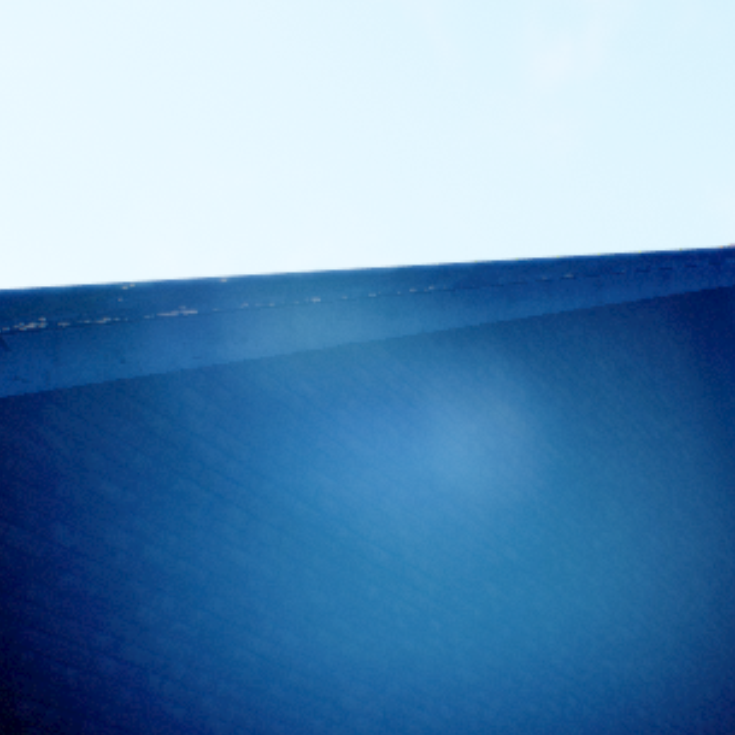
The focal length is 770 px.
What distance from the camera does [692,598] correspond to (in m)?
6.78

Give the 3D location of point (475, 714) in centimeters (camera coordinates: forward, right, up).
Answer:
(464, 66, -211)

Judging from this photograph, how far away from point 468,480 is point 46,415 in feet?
8.76

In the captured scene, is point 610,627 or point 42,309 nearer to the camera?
point 42,309

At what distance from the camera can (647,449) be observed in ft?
21.4

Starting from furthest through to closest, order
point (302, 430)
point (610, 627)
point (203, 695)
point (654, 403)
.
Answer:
point (654, 403) > point (610, 627) > point (302, 430) > point (203, 695)

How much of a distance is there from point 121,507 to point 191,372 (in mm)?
693

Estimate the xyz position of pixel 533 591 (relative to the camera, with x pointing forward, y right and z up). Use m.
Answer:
(5.19, 1.13, -1.52)

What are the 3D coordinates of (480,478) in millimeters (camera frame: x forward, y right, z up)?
(4951, 733, -721)

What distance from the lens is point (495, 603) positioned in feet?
16.1

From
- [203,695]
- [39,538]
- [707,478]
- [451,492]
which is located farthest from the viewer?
[707,478]

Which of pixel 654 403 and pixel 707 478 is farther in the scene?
pixel 707 478

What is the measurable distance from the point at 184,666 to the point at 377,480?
1447mm

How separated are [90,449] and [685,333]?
5902 mm

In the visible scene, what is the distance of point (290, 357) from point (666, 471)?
417 cm

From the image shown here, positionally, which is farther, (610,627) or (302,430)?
(610,627)

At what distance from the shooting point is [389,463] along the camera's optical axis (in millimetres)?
4399

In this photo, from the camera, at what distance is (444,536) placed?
4.65 meters

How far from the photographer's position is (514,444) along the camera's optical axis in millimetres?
5245

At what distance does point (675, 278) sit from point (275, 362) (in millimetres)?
3688

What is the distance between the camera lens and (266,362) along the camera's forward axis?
153 inches

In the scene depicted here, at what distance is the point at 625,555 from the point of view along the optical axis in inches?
239

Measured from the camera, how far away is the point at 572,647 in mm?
5425
